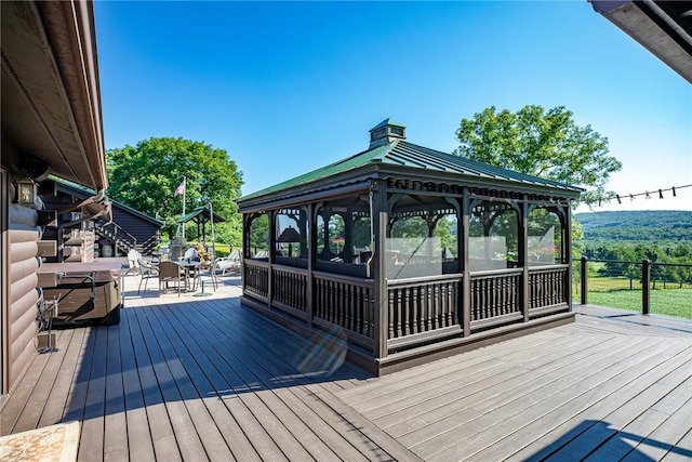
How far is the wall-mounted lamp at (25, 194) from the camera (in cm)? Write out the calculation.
Edge pixels: (25, 179), (25, 205)
Physical size ≈ 26.6 cm
Size in the image = 205 - 179 = 26 px
Focal length ≈ 340 px
Distance from the camera = focal length · physical size / size in the image = 340 · 26.6 / 26 = 347.8 cm
